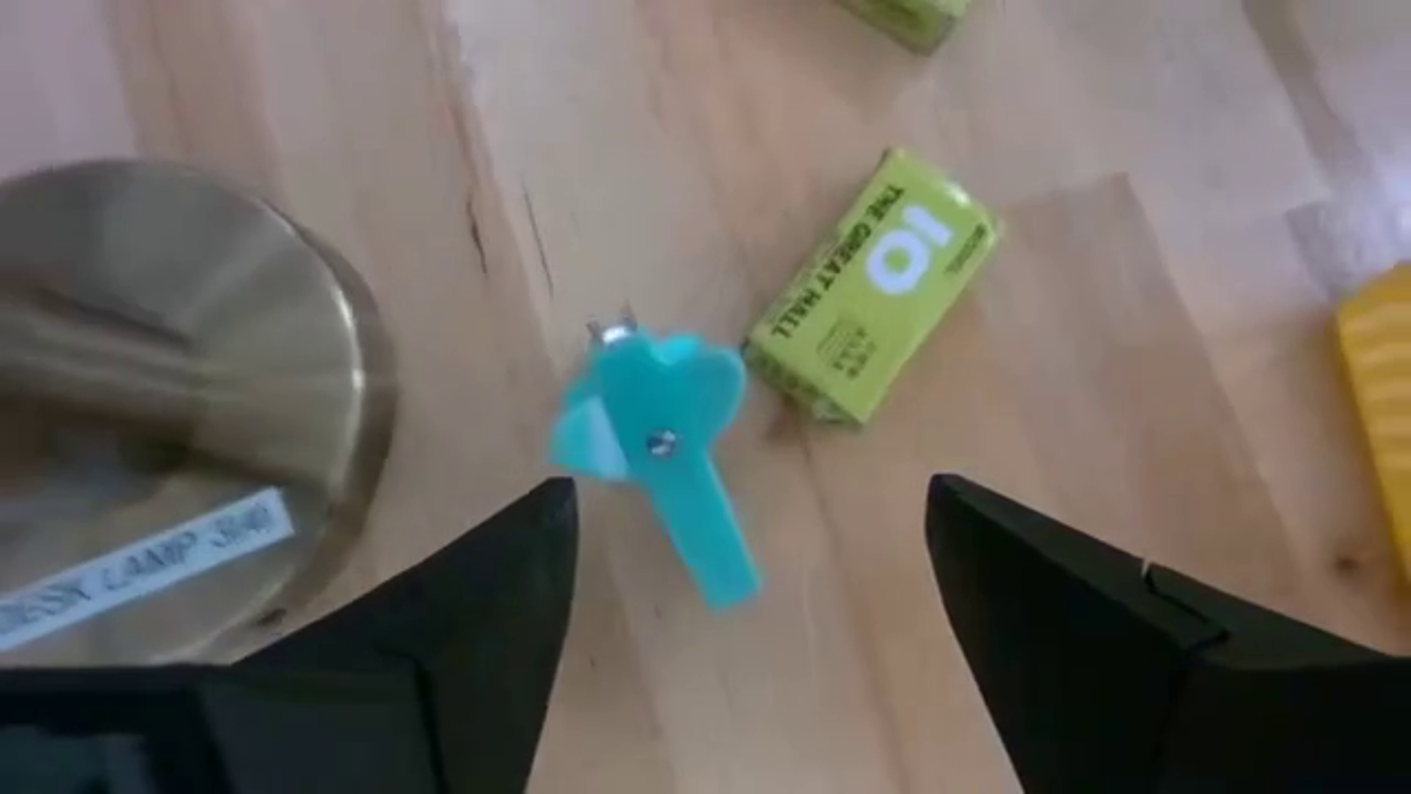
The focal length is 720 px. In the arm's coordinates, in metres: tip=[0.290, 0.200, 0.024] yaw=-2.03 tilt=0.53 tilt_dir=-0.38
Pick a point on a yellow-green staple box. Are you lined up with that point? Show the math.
Yellow-green staple box: pixel (871, 290)
Spot straight below the gripper: (762, 516)
Offset right in the image: about 0.020 m
Offset up in the image: about 0.042 m
Image right, in the arm's axes = (cos(yaw), sin(yaw)) = (cos(-2.03), sin(-2.03)) = (-0.443, -0.896)
Image up, in the arm's axes = (-sin(yaw), cos(yaw)) = (0.896, -0.443)
Move = offset right * image right + offset up * image up = 0.020 * (-0.443, -0.896) + 0.042 * (0.896, -0.443) = (0.029, -0.037) m
Goal = tip + move = (0.290, 0.200) + (0.029, -0.037) = (0.319, 0.163) m
Distance to move = sqrt(0.029^2 + (-0.037)^2) = 0.047 m
Lined up (within 0.02 m)? 0.047 >= 0.02, so no
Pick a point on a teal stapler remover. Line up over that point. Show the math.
Teal stapler remover: pixel (664, 451)
Spot straight below the gripper: (762, 516)
Offset right in the image: about -0.017 m
Offset up in the image: about 0.010 m
Image right, in the arm's axes = (cos(yaw), sin(yaw)) = (cos(-2.03), sin(-2.03)) = (-0.443, -0.896)
Image up, in the arm's axes = (-sin(yaw), cos(yaw)) = (0.896, -0.443)
Move = offset right * image right + offset up * image up = -0.017 * (-0.443, -0.896) + 0.010 * (0.896, -0.443) = (0.016, 0.011) m
Goal = tip + move = (0.290, 0.200) + (0.016, 0.011) = (0.306, 0.211) m
Distance to move = sqrt(0.016^2 + 0.011^2) = 0.019 m
Lined up already (within 0.02 m)? 0.019 < 0.02, so yes
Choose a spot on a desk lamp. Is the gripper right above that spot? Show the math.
Desk lamp: pixel (166, 398)
Spot straight below the gripper: (762, 516)
Offset right in the image: about -0.103 m
Offset up in the image: about 0.019 m
Image right, in the arm's axes = (cos(yaw), sin(yaw)) = (cos(-2.03), sin(-2.03)) = (-0.443, -0.896)
Image up, in the arm's axes = (-sin(yaw), cos(yaw)) = (0.896, -0.443)
Move = offset right * image right + offset up * image up = -0.103 * (-0.443, -0.896) + 0.019 * (0.896, -0.443) = (0.063, 0.084) m
Goal = tip + move = (0.290, 0.200) + (0.063, 0.084) = (0.353, 0.284) m
Distance to move = sqrt(0.063^2 + 0.084^2) = 0.105 m
Lined up (within 0.02 m)? 0.105 >= 0.02, so no
